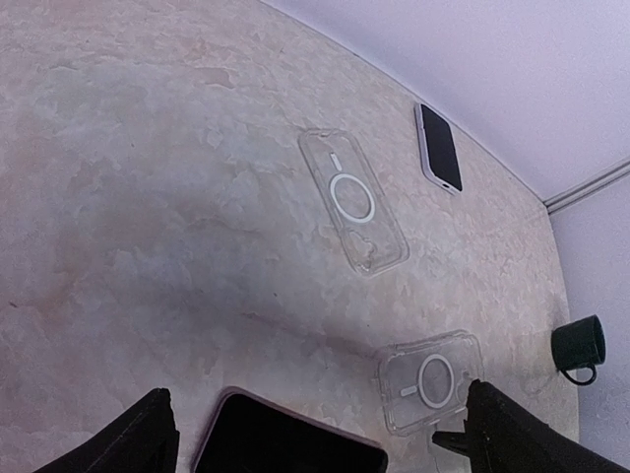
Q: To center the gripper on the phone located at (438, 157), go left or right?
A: Relative to my fingers, the phone located at (438, 157) is on my right.
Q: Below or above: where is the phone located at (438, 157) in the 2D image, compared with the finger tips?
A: In the 2D image, the phone located at (438, 157) is above the finger tips.
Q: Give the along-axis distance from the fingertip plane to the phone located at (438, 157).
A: Only counting the approach direction, the phone located at (438, 157) is forward of the fingertip plane by 0.394 m.
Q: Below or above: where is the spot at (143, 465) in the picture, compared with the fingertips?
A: The spot at (143, 465) appears below the fingertips in the picture.
